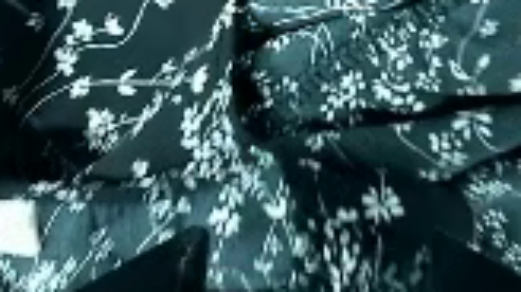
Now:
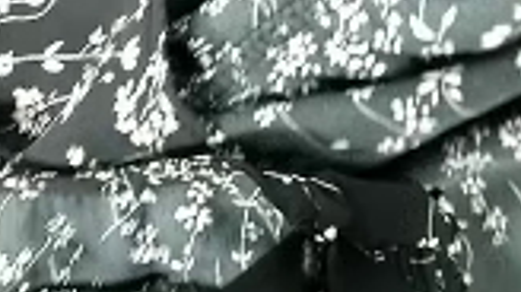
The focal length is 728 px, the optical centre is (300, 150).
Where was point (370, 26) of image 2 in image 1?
[413, 68]
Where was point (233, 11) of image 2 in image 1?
[294, 48]
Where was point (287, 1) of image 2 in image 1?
[343, 42]
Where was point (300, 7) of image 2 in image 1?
[354, 48]
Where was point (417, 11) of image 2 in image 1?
[456, 56]
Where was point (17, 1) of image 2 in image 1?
[100, 30]
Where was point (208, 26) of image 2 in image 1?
[270, 61]
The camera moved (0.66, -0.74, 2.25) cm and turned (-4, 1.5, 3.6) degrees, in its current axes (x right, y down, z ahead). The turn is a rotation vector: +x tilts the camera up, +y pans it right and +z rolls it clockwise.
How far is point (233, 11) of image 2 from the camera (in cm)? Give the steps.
In image 1: (294, 48)
Lens distortion: small
With the camera's turn undone = (294, 48) rotated by (4, -1.5, -3.6) degrees = (267, -3)
Shift in x = 267 − 233 = 34 px
Pixels from centre = 267 − 300 = -33 px
Depth = (focal length × move right − pixels from centre × move ahead) ÷ shift = (728 × 0.66 − (-33) × 2.25) ÷ 34 = (480.48 − (-74.25)) ÷ 34 = 554.73 ÷ 34 = 16.3 cm
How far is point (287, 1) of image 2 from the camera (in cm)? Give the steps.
In image 1: (343, 42)
Lens distortion: small
With the camera's turn undone = (343, 42) rotated by (4, -1.5, -3.6) degrees = (316, -12)
Shift in x = 316 − 287 = 29 px
Pixels from centre = 316 − 300 = 16 px
Depth = (focal length × move right − pixels from centre × move ahead) ÷ shift = (728 × 0.66 − 16 × 2.25) ÷ 29 = (480.48 − 36) ÷ 29 = 444.48 ÷ 29 = 15.3 cm
